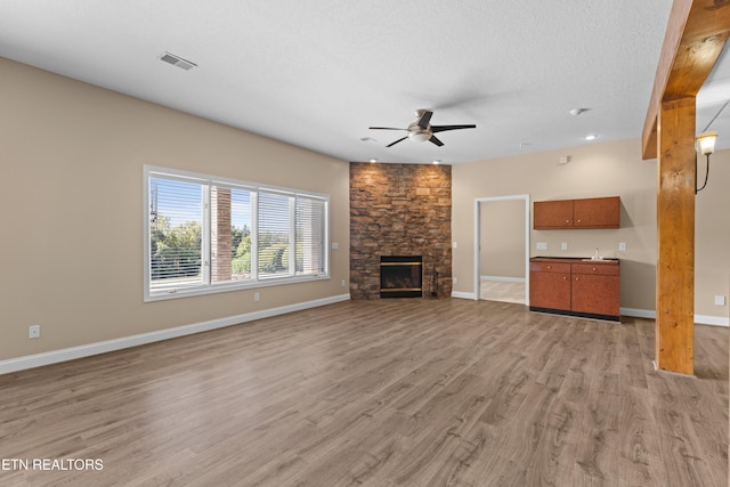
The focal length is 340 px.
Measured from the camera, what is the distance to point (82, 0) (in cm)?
251

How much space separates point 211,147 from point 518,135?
188 inches

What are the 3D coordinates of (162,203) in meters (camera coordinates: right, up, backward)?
(-2.69, 0.53, -4.57)

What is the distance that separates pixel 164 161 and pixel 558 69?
15.6 ft

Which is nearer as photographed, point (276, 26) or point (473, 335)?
point (276, 26)

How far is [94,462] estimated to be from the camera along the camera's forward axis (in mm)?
2006

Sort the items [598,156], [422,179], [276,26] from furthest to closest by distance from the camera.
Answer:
[422,179] > [598,156] > [276,26]

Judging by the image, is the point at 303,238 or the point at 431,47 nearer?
the point at 431,47

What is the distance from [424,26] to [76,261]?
4260mm

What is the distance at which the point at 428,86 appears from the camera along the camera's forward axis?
386 centimetres

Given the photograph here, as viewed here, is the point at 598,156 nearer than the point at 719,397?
No

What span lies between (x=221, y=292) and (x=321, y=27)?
153 inches

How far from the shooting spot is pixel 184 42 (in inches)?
119

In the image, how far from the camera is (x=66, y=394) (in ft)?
9.49

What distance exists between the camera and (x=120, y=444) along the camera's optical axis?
85.7 inches

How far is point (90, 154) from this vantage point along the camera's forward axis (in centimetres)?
389

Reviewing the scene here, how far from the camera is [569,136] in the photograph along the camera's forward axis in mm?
5645

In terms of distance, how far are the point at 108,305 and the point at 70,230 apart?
0.92 m

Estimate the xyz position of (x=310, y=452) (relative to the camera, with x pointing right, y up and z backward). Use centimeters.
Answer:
(-33, -127, -210)

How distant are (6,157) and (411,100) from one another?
14.0 ft

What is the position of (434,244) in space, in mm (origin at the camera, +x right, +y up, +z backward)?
(1555, -26, -7762)

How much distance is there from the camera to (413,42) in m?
3.02

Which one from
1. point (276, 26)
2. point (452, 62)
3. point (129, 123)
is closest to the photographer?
point (276, 26)
